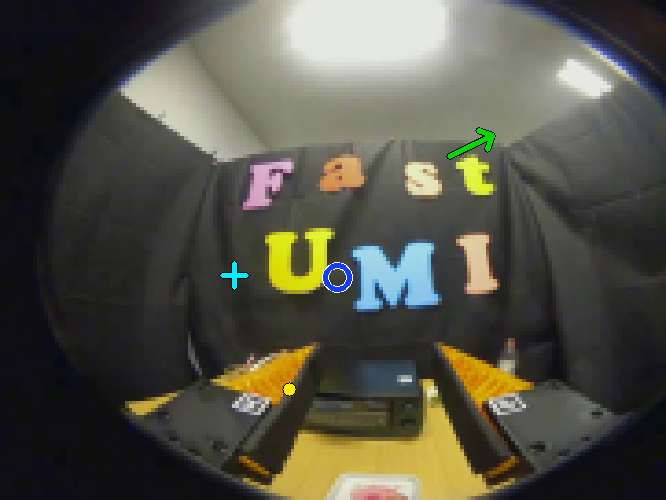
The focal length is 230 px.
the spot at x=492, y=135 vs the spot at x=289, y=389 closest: The spot at x=289, y=389.
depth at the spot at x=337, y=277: 97.9 centimeters.
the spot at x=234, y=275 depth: 106.5 centimeters.
